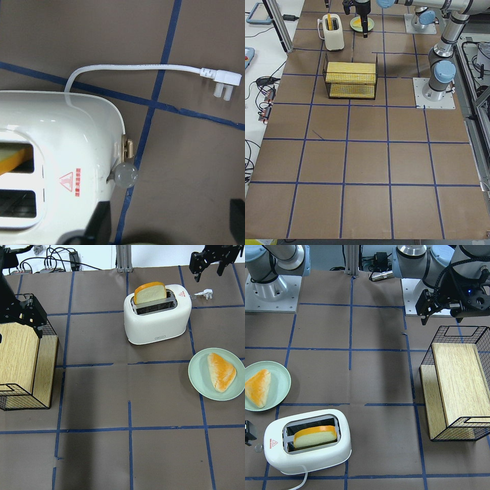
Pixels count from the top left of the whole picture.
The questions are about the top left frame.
State whether the loose plug near [224, 81] appears left or right of the gripper.
right

In the gripper's own coordinates, how far up or down is the loose plug near [224, 81] from its approach axis? No need to be exact.
98 millimeters up

Please tell me the depth of the loose plug near [224, 81] as seen from the camera. No need to be exact.
318 millimeters

